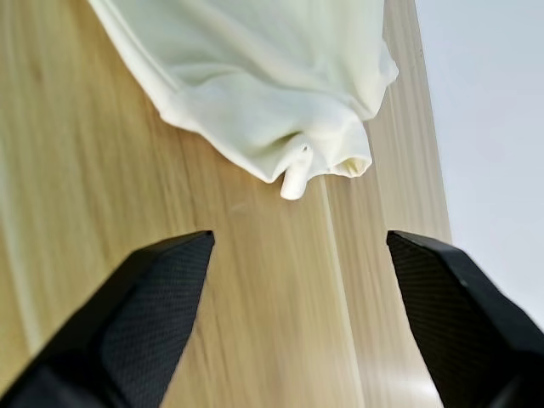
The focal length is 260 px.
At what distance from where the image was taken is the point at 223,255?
0.16 m

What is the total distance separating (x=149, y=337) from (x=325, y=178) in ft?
0.68

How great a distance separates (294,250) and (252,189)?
0.06 metres

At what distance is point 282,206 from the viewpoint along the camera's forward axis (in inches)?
7.86

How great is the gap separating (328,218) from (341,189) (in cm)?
3.9

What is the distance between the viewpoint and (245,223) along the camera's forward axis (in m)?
0.17

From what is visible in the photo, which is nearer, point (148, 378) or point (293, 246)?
point (148, 378)

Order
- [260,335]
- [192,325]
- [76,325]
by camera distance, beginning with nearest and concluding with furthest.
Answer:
[76,325]
[192,325]
[260,335]

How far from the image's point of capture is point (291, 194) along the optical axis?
0.640 ft

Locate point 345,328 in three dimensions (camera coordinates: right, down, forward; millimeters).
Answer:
(67, 108, 253)

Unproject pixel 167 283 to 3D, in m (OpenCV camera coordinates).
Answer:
(-0.029, 0.017, 0.068)

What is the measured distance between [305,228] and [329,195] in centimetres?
4.8

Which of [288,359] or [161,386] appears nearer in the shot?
[161,386]

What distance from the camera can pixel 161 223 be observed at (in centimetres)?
12.9

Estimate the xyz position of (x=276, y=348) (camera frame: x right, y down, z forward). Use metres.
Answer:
(-0.001, 0.093, 0.185)

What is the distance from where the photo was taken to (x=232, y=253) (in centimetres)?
16.2

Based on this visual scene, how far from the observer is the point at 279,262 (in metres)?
0.19

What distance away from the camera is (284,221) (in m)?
0.20

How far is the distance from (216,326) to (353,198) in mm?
192

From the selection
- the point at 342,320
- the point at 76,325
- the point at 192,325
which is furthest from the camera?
the point at 342,320

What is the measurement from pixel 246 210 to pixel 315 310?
0.11 metres

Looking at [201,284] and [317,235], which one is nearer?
[201,284]

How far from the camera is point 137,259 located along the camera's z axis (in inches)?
2.61
